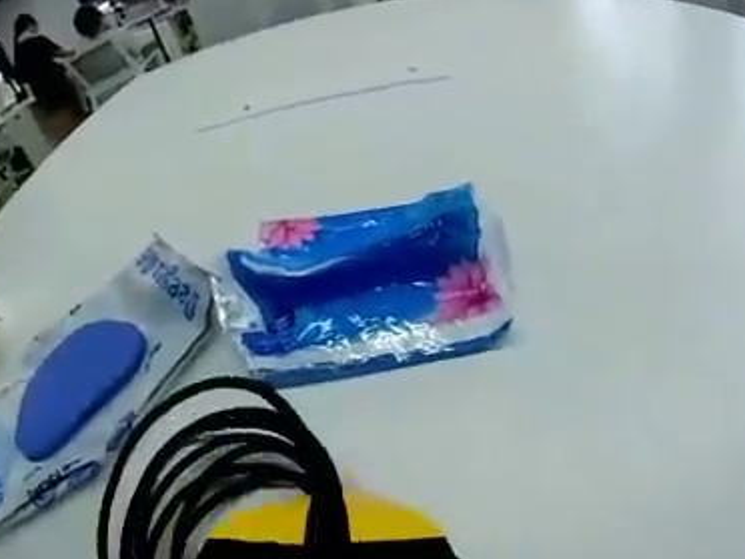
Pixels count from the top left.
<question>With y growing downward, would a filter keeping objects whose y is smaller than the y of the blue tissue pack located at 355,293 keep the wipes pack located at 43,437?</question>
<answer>no</answer>
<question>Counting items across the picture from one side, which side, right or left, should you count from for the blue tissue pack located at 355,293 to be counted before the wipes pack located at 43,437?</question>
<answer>right</answer>
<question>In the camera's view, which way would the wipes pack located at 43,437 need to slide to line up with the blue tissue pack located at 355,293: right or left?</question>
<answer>right</answer>
